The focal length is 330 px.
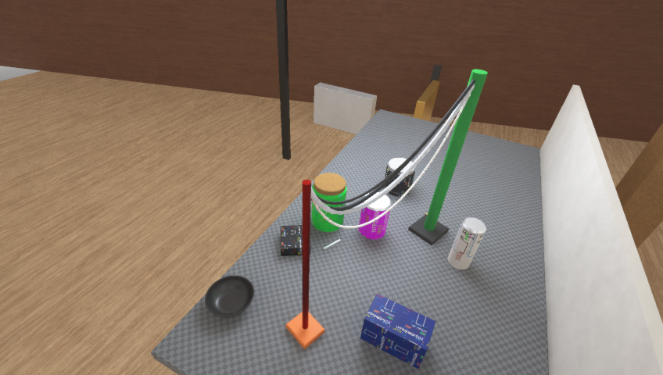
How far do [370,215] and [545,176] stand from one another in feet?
2.35

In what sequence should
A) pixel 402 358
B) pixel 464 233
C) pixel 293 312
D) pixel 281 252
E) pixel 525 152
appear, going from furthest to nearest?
1. pixel 525 152
2. pixel 281 252
3. pixel 464 233
4. pixel 293 312
5. pixel 402 358

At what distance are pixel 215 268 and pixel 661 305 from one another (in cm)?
236.5

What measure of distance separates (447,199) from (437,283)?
1.116 feet

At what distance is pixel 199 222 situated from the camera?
2.03 meters

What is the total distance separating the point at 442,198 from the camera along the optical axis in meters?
0.83

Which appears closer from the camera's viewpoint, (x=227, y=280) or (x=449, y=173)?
(x=227, y=280)

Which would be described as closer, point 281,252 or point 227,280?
point 227,280

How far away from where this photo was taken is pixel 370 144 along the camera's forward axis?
1.28 metres

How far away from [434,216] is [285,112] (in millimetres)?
1750

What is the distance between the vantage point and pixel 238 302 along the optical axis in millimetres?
705

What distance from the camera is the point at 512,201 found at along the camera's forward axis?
3.422 feet

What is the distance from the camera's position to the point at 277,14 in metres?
2.01

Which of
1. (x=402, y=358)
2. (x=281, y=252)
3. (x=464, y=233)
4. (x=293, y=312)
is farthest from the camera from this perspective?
(x=281, y=252)

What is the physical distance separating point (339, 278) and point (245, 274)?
0.726ft

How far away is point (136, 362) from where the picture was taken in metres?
1.36

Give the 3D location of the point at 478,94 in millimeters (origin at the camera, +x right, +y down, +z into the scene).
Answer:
(297, -188, 664)

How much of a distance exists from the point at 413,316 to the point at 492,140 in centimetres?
100.2

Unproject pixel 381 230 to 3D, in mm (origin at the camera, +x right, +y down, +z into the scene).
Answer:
(132, 114, 862)

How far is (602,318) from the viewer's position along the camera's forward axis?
0.53 m

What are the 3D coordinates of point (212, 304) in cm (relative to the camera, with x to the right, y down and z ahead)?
(-25.0, 24.5, 69.0)

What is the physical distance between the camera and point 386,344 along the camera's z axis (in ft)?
2.06
